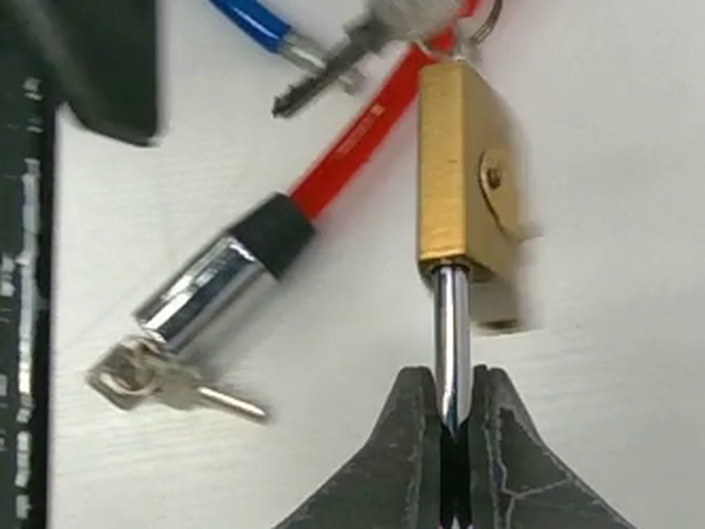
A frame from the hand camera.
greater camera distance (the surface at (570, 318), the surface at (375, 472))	The surface at (570, 318)
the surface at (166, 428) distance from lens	30.0 cm
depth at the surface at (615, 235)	29.5 cm
